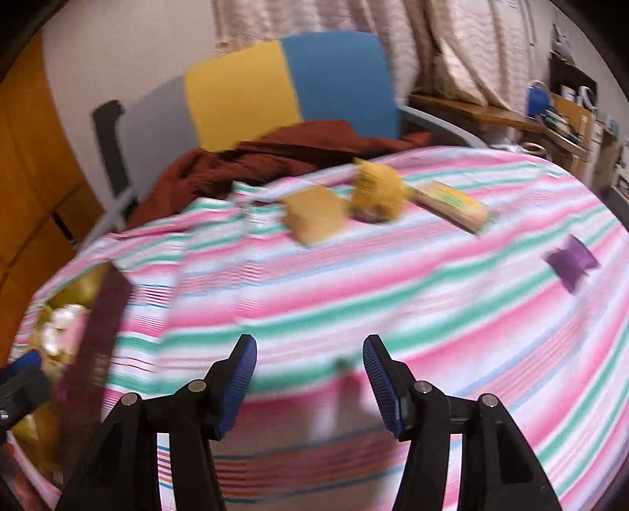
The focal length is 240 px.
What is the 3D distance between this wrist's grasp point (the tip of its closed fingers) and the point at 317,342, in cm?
4.4

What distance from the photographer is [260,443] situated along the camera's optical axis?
0.12 meters

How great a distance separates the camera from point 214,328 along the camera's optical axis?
0.19 meters

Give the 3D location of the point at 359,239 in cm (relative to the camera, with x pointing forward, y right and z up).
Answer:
(24.4, 5.3, 3.7)

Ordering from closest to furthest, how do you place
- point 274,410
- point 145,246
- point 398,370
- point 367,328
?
point 398,370 < point 274,410 < point 367,328 < point 145,246

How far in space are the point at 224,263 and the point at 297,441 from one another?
190 mm

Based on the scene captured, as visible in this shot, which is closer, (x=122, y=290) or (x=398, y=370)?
(x=398, y=370)

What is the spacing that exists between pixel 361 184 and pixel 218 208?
211 mm

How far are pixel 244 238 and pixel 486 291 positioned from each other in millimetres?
258

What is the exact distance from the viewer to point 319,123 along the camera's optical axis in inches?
17.85

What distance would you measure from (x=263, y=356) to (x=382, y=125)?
0.90m

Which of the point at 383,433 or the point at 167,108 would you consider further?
the point at 167,108

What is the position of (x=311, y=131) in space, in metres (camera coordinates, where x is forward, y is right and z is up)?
(0.440, 0.005, 0.298)

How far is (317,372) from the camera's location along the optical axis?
154 millimetres

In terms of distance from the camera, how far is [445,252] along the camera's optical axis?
8.27 inches

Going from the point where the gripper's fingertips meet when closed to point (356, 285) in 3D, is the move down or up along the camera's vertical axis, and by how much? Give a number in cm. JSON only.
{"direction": "up", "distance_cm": 2.7}

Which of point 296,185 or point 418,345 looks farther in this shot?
point 296,185

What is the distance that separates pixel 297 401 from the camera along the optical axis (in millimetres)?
141

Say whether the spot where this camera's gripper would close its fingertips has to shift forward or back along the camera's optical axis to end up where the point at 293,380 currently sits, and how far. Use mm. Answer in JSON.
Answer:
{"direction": "forward", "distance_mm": 23}

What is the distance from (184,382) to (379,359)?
153mm

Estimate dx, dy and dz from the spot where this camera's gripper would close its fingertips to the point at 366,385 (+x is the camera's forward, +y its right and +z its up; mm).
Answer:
(12, 37, -35)

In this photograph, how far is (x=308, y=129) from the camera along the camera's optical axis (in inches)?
17.51

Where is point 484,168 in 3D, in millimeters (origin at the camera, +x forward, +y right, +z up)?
(309, 309, 187)

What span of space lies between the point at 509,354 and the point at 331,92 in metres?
0.89

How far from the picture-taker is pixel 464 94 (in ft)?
2.13

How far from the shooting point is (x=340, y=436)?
0.397ft

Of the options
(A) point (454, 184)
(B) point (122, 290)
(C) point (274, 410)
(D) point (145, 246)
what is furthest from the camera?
(D) point (145, 246)
